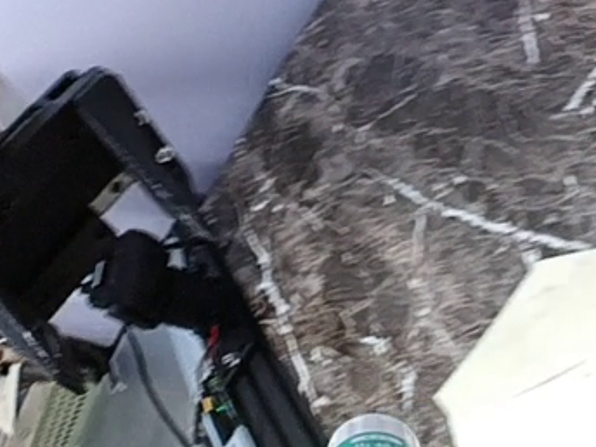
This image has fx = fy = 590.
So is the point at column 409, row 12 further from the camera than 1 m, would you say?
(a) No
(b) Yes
a
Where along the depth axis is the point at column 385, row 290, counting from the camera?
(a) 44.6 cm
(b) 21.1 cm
a
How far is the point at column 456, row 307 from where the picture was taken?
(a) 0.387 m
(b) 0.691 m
a
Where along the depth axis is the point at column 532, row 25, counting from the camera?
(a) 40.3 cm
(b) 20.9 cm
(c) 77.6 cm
a
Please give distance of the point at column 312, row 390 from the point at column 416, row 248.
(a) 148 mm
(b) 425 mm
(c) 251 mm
a
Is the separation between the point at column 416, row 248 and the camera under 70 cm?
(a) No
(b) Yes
b
